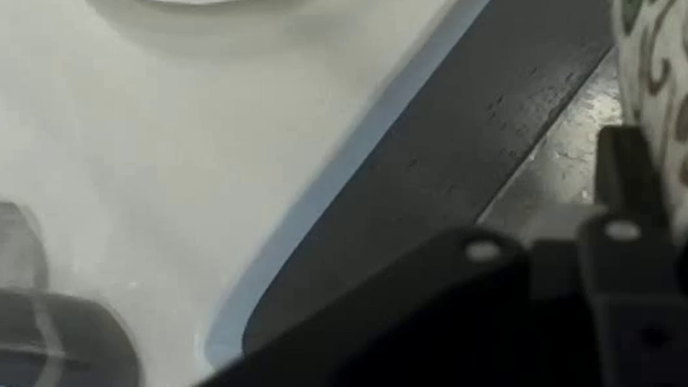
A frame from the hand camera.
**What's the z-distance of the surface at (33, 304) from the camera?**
approx. 10.2in

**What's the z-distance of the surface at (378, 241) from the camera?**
approx. 13.6in

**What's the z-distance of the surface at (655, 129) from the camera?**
approx. 5.7in

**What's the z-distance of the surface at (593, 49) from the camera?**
approx. 15.2in

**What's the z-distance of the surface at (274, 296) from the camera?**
approx. 11.7in

